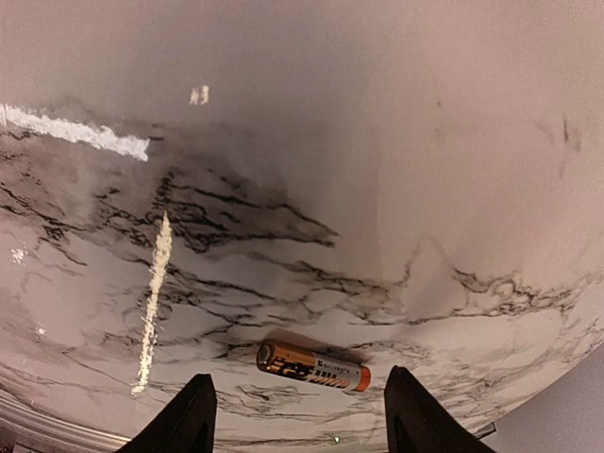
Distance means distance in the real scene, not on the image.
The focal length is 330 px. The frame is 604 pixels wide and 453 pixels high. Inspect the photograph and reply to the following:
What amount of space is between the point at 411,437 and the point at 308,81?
89mm

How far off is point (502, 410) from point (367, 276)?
0.286 metres

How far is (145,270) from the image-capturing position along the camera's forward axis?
73mm

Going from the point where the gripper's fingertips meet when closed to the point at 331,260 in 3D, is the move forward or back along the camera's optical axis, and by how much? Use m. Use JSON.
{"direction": "back", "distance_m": 0.018}

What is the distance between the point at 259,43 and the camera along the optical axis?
46 millimetres

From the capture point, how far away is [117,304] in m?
0.080

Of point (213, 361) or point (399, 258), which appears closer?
point (399, 258)

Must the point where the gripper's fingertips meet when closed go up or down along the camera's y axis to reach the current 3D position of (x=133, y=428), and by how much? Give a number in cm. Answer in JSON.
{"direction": "down", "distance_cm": 7.4}

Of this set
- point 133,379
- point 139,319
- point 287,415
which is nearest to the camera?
point 139,319

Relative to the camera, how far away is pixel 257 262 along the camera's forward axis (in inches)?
2.94

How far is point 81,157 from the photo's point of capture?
0.175ft

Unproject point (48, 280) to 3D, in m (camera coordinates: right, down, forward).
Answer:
(-0.070, 0.016, 0.073)

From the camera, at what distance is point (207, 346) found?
0.096 m

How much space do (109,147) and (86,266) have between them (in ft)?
0.117

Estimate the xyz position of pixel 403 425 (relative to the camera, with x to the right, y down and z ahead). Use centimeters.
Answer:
(3.1, 5.7, 7.7)

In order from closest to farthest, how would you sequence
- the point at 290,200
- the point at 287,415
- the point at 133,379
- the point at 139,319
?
the point at 290,200 < the point at 139,319 < the point at 133,379 < the point at 287,415

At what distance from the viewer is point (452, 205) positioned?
0.069 m

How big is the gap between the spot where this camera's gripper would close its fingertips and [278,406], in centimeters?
5.2

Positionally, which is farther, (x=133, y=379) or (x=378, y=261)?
(x=133, y=379)

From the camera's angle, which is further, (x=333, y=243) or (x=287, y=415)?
(x=287, y=415)

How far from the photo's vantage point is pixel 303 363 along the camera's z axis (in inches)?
3.66

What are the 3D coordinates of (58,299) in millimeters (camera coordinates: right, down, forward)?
(-70, 23, 78)

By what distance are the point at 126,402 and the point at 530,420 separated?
15.13 inches

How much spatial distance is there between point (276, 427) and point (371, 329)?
0.103m

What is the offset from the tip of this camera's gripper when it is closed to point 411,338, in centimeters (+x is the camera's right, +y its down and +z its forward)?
(3.9, -1.1, 1.1)

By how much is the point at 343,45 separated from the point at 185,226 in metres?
0.047

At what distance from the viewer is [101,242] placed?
67mm
